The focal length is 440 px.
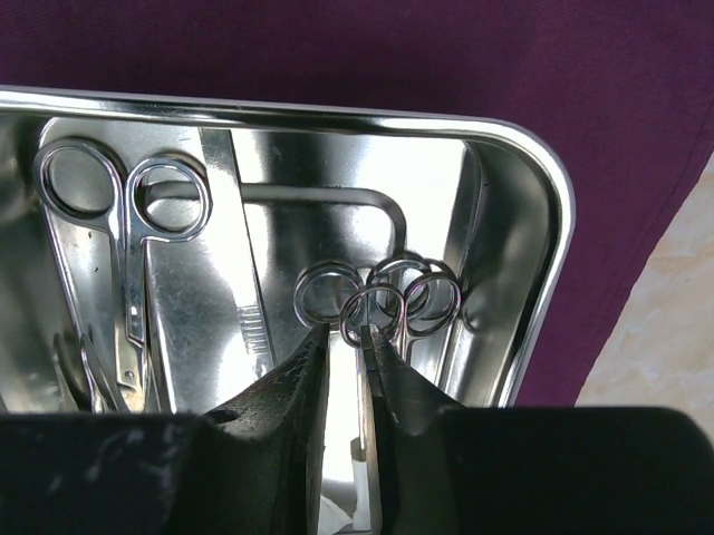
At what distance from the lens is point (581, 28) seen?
128 millimetres

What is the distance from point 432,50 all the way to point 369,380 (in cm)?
9.6

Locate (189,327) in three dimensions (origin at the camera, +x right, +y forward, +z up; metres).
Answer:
(-0.063, 0.164, -0.021)

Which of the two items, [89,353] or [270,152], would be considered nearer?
[270,152]

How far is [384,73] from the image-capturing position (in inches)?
5.06

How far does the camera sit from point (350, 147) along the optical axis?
0.455 ft

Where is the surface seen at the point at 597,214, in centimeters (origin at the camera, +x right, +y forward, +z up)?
(8.8, 15.8, 2.1)

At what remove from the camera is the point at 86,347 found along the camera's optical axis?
163 millimetres

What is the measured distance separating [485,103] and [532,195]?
38mm

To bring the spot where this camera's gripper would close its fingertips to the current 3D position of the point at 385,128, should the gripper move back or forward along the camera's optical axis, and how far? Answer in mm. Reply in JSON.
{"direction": "back", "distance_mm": 54}

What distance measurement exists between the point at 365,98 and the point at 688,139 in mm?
112

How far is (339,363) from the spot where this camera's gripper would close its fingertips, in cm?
3.6

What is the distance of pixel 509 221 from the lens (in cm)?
13.5

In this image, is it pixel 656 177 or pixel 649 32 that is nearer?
pixel 649 32

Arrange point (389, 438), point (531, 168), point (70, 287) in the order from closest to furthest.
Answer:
1. point (389, 438)
2. point (531, 168)
3. point (70, 287)

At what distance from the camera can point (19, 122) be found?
120 mm

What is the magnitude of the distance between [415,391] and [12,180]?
5.16 inches

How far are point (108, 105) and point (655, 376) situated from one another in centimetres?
24.7

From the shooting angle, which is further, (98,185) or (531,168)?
(98,185)

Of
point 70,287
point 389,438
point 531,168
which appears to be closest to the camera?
point 389,438

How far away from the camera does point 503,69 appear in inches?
5.16

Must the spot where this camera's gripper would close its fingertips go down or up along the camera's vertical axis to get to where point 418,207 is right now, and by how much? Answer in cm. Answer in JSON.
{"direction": "up", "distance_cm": 4.2}

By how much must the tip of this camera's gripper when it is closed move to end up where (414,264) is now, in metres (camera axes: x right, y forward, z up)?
(0.025, 0.011, 0.023)

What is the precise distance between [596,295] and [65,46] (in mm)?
200

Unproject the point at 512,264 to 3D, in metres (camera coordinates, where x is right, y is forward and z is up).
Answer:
(0.048, 0.134, 0.002)

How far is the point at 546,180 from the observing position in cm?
10.5

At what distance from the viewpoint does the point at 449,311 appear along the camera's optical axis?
172mm
